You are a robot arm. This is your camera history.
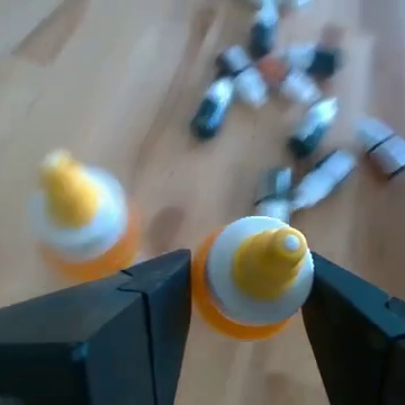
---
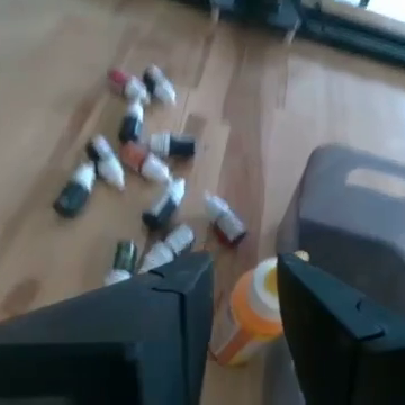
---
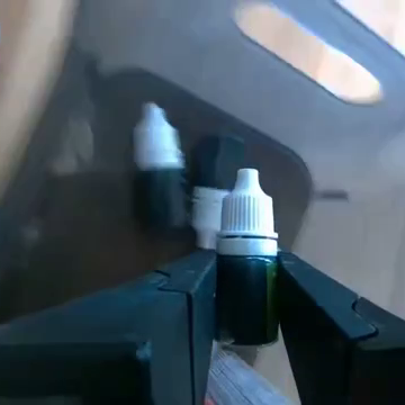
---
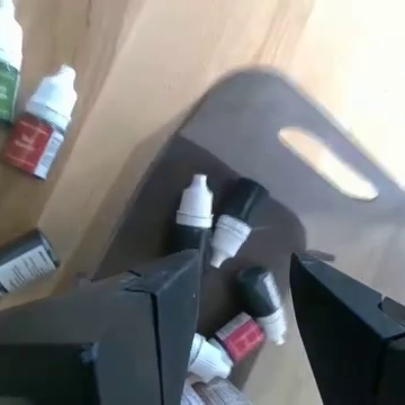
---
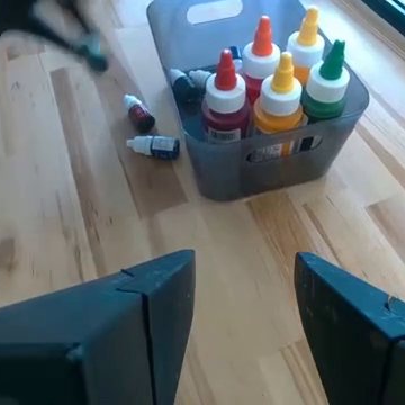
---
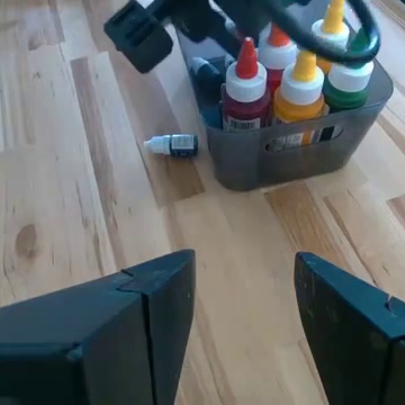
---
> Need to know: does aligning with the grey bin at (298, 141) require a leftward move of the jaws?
nope
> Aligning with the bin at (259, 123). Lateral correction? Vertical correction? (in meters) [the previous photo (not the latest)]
right by 0.018 m, up by 0.020 m
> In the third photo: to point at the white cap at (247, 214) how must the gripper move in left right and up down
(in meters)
left by 0.002 m, up by 0.019 m
